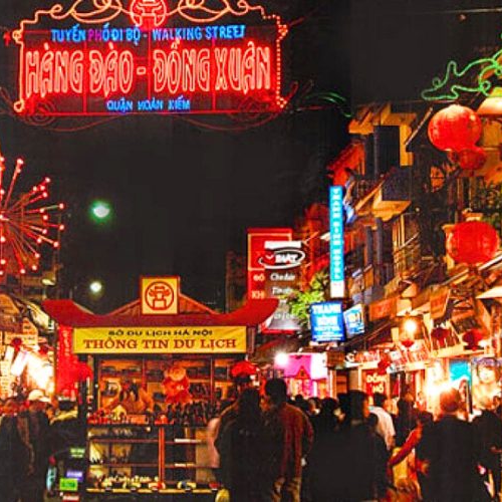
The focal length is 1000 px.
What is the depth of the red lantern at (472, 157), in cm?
1142.2
